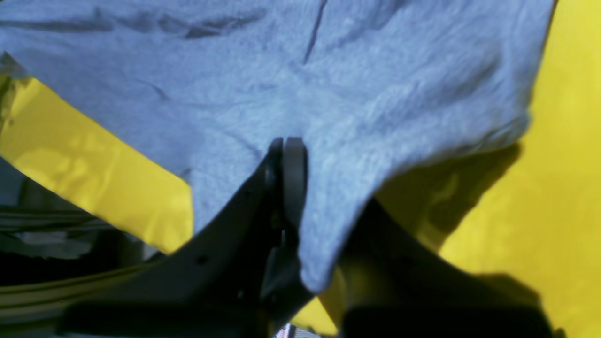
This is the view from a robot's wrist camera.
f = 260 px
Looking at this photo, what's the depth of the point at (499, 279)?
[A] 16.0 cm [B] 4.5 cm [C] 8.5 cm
A
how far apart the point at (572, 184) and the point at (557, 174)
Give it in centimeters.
0.9 cm
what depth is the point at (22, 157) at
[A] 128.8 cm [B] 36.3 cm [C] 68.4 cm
B
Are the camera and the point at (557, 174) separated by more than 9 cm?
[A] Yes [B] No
A
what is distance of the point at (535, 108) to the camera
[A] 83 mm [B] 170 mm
B
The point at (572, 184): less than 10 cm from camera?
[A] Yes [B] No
B
